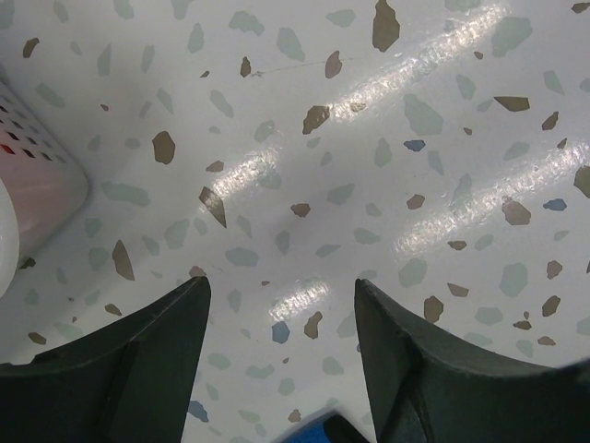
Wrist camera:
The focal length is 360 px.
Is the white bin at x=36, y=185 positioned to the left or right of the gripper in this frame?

Easy: left.

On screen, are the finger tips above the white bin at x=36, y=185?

No.

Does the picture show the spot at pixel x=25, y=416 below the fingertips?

Yes.

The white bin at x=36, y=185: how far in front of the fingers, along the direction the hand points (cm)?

4.2 cm or so.

